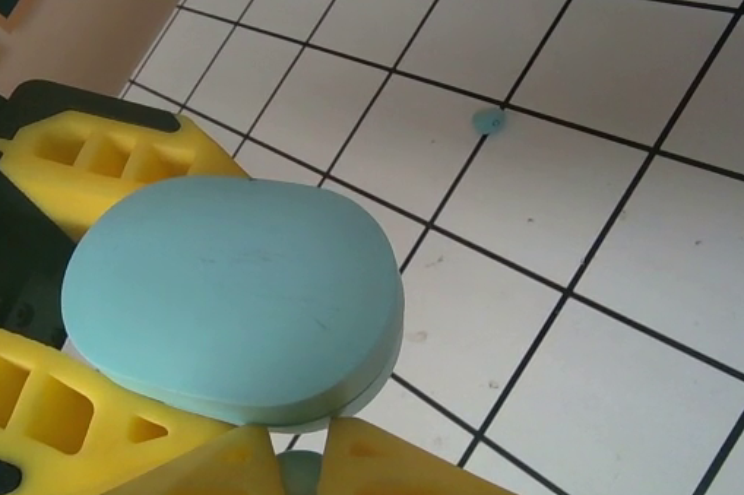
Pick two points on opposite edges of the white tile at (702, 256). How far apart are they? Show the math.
Actual size ≈ 9.4 cm
Endpoints: (665, 333), (739, 182)
Apparent size = √((739 - 665)² + (333 - 182)²) = 168 px
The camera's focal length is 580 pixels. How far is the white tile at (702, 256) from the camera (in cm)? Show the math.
Depth = focal length × actual size / apparent size = 580 × 9.4 / 168 = 32.5 cm
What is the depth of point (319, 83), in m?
0.50
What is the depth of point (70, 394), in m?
0.10
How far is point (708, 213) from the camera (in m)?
0.32
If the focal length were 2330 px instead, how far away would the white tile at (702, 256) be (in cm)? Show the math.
Depth = focal length × actual size / apparent size = 2330 × 9.4 / 168 = 130.4 cm
